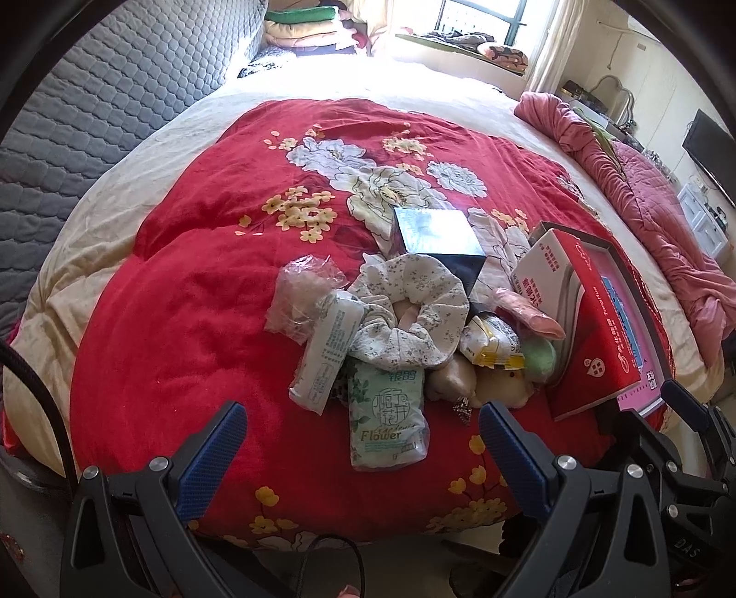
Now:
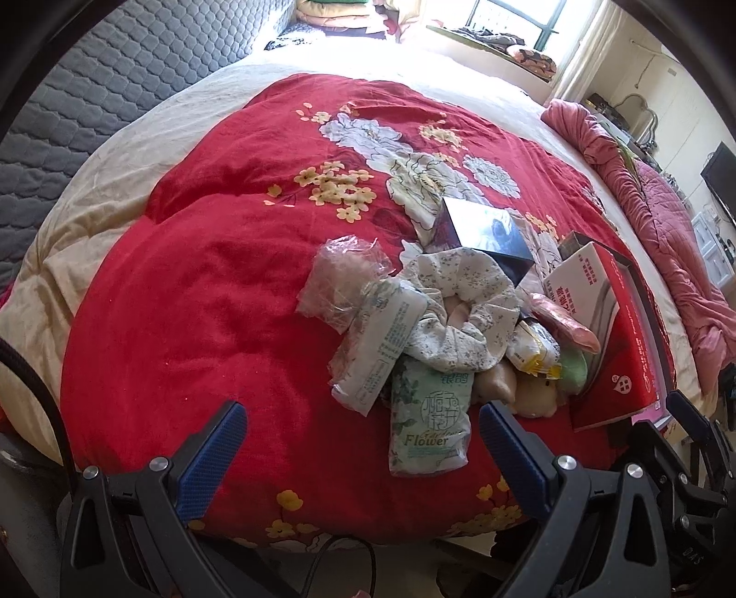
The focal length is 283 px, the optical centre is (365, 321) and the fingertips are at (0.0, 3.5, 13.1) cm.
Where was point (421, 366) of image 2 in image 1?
[369, 367]
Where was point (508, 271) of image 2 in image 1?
[462, 270]
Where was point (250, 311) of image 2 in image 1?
[226, 332]
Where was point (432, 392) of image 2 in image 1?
[381, 390]
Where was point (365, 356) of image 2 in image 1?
[312, 361]
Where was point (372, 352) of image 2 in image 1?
[317, 357]
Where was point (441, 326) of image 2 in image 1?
[387, 329]
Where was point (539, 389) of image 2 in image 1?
[503, 381]
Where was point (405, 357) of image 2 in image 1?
[353, 360]
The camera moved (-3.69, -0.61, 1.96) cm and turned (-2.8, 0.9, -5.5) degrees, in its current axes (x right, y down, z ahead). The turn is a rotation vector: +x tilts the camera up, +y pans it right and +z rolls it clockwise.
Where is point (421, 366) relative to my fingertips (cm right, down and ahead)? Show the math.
In image 1: (369, 367)
Lens distortion: small
With the camera's turn undone = (369, 367) rotated by (2.8, -0.9, 5.5) degrees = (361, 353)
Shift in x = 361 - 421 = -60 px
Pixels from centre = 361 - 365 = -4 px
Depth = (focal length * move right - pixels from centre * move ahead) / shift = (283 * (-3.69) - (-4) * 1.96) / (-60) = (-1044.27 - (-7.84)) / (-60) = -1036.43 / (-60) = 17.3 cm
Right of the camera = (x - centre x) * depth / focal length = (421 - 365) * 17.3 / 283 = 3.4 cm
Down from the camera = (y - centre y) * depth / focal length = (366 - 321) * 17.3 / 283 = 2.8 cm
Offset = (right, down, depth) - fingertips = (3.4, 2.8, 17.3) - (0.0, 3.5, 13.1) = (3.4, -0.7, 4.2) cm
Between the fingers? no
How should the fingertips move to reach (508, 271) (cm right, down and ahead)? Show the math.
In image 1: (462, 270)
Lens distortion: too large to triangulate
Estimated depth ~ 21.8 cm
Right of the camera ~ 12.3 cm
Down from the camera ~ -4.3 cm
Offset = (right, down, depth) - fingertips = (12.3, -4.3, 21.8) - (0.0, 3.5, 13.1) = (12.3, -7.8, 8.7) cm
Between the fingers? no
